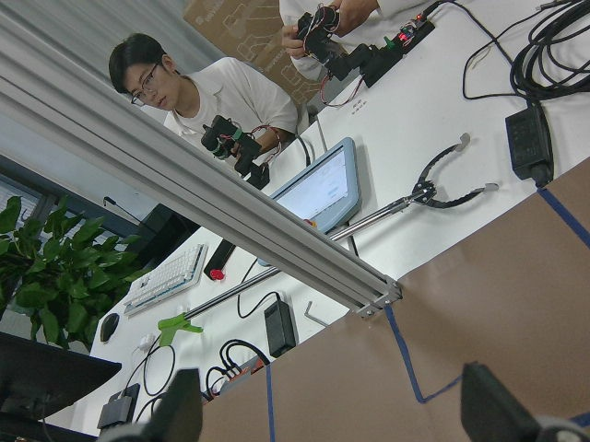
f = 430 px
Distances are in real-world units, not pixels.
1. Point [230, 429] to point [153, 181], how far?
roughly 47.6 centimeters
2. Determine the additional camera distance of point [230, 429] over point [83, 151].
roughly 31.8 centimeters
3. Which has more distance from the camera: point [457, 69] or point [153, 181]?
point [457, 69]
4. Taking depth into account, what's the distance between point [457, 69] and point [533, 409]?
roughly 64.9 centimeters
5. Point [531, 376] or point [501, 398], farther from camera?
point [531, 376]
6. Tell me the distance from the camera to point [533, 409].
roughly 40.3 centimeters
